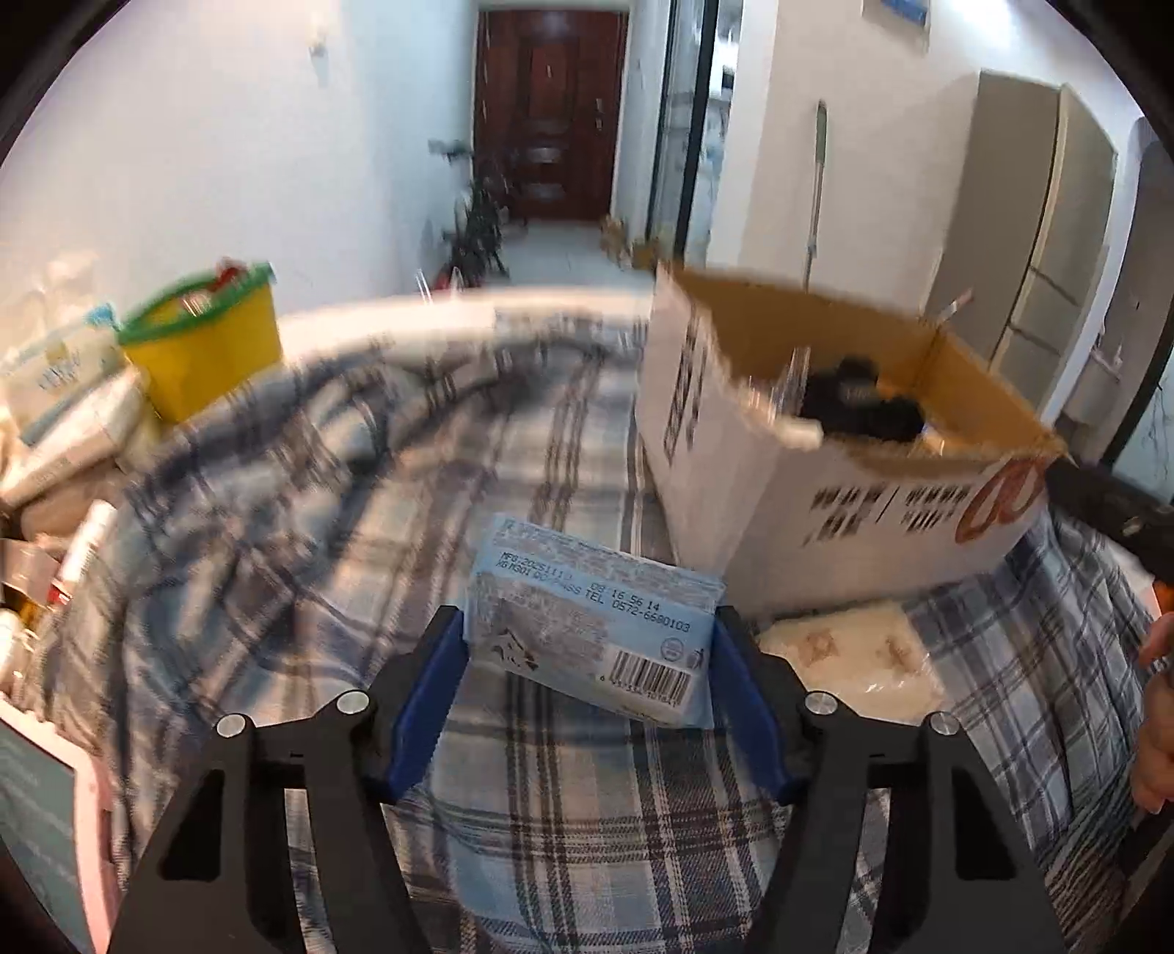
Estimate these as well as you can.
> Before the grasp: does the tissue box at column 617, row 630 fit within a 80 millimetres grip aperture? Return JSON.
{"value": true}
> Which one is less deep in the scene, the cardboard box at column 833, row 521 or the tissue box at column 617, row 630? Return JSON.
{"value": "tissue box"}
